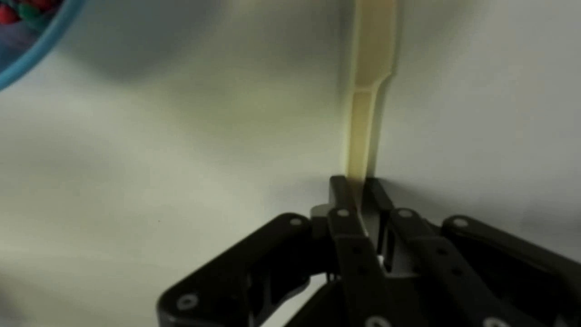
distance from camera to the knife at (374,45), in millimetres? 144 mm.
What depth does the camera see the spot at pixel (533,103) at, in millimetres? 157 mm.
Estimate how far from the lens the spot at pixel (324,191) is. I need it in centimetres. 18.2 cm.
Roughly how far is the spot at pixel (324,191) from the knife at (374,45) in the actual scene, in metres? 0.079 m.
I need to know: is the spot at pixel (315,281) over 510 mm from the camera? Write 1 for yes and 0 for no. 0
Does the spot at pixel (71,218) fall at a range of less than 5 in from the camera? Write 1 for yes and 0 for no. 0
